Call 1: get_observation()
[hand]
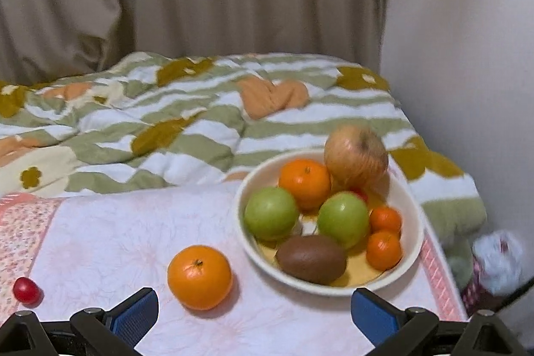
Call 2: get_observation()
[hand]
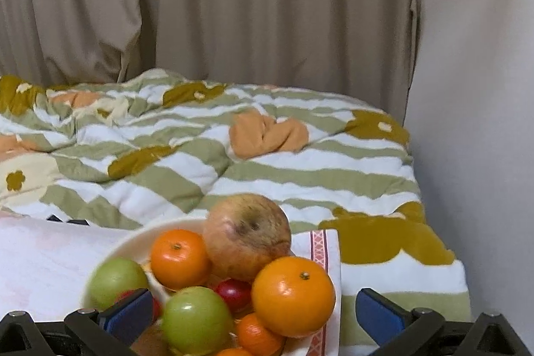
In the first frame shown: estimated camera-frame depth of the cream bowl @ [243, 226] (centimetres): 31.1
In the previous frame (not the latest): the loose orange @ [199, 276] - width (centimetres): 5.6
